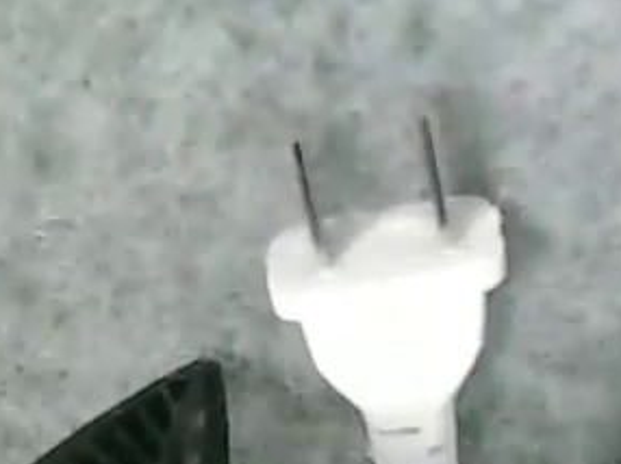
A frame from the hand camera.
range to point <517, 382> - 14.2 cm
farther item, point <611, 168> vs point <476, 423> - point <476, 423>
the white two-prong plug at <389, 304> camera distance - 12.5 cm
spatial distance the white two-prong plug at <389, 304> to point <350, 126> - 2.3 cm
point <116, 116> z-depth - 12.3 cm
